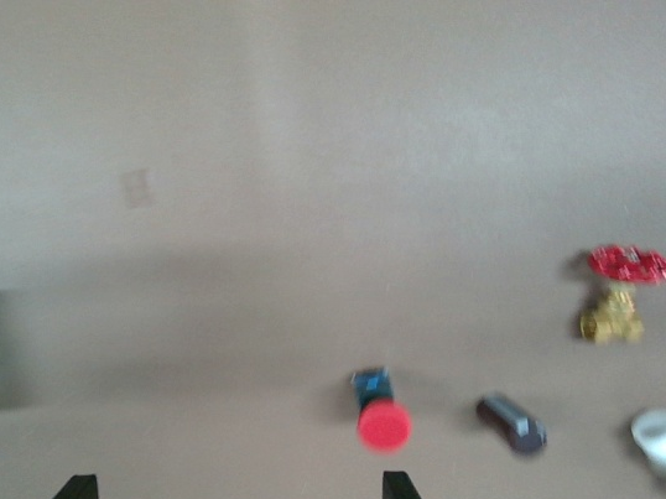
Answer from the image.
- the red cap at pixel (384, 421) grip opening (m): 0.038
